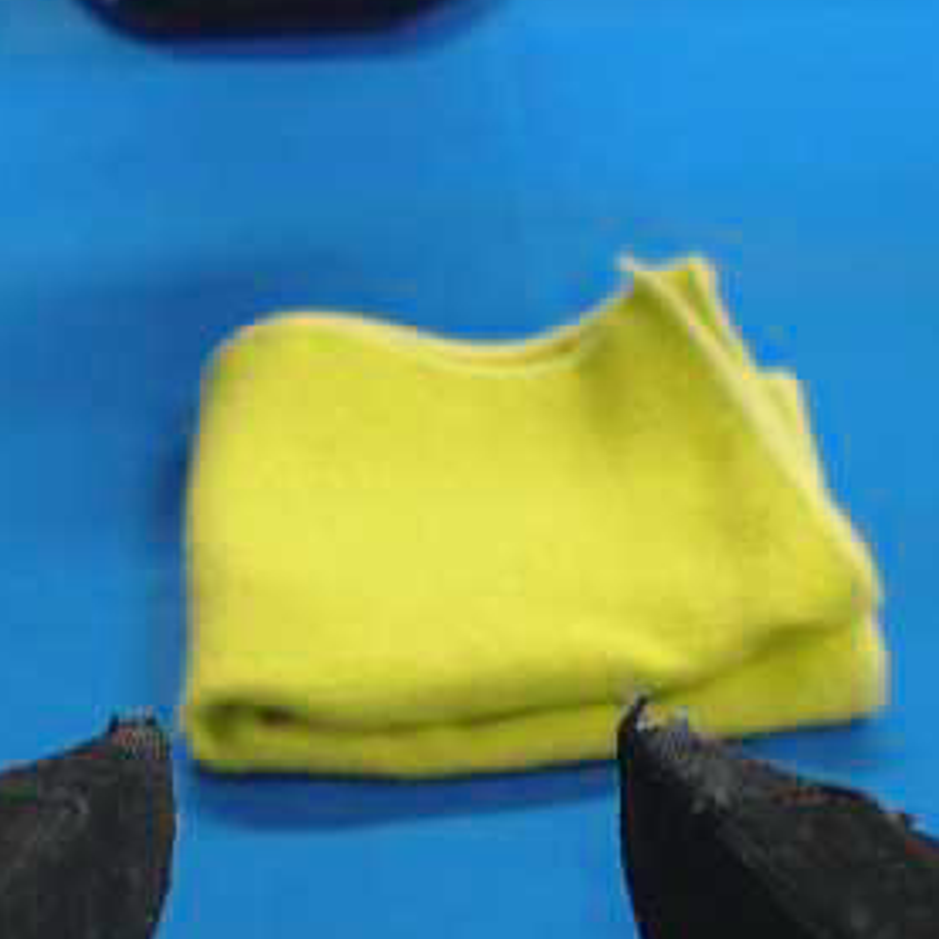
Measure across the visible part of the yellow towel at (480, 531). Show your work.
Actual size ~ 14.0 cm
Edges: (187, 574), (824, 482)
Apparent size = sqrt((824 - 187)**2 + (574 - 482)**2) = 644 px
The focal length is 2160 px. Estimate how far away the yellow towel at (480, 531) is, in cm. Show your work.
Depth = focal length * actual size / apparent size = 2160 * 14.0 / 644 = 47.0 cm
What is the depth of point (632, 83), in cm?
70.8
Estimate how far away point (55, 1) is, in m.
0.78
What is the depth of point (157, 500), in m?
0.54
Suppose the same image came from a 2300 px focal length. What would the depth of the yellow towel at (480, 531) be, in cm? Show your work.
Depth = focal length * actual size / apparent size = 2300 * 14.0 / 644 = 50.0 cm
